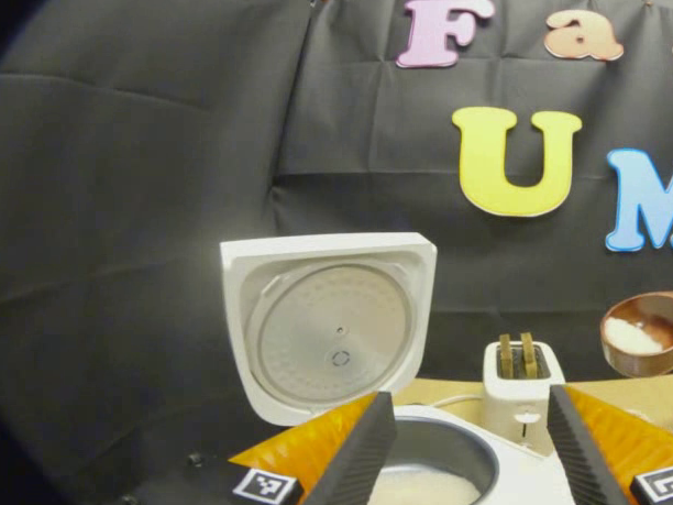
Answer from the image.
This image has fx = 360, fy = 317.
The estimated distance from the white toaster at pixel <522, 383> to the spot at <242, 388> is 0.76 m.
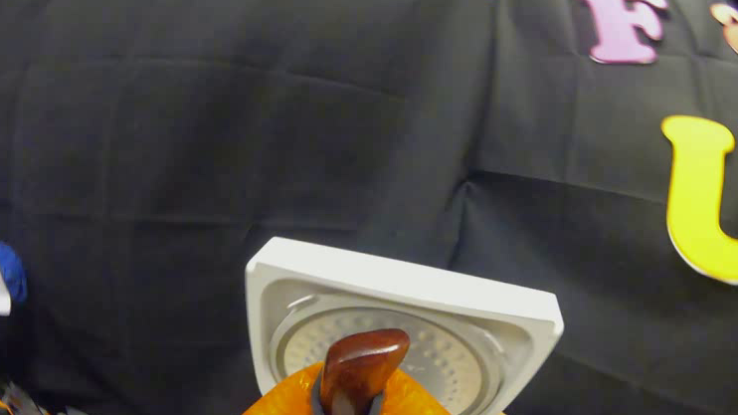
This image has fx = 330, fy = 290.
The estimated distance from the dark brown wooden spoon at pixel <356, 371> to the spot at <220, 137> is 0.68 m.
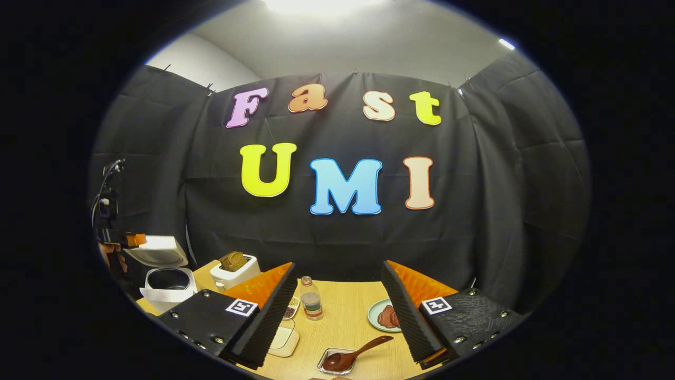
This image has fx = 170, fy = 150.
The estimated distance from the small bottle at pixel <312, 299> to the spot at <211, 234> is 0.79 m.
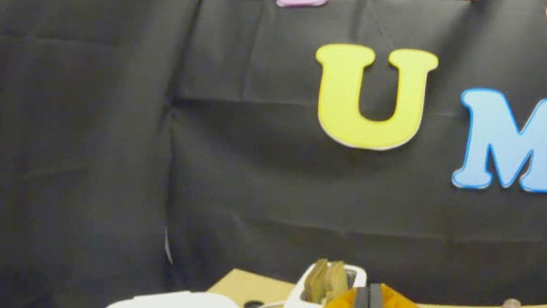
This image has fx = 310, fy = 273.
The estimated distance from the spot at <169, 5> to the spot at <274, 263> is 1.11 m.
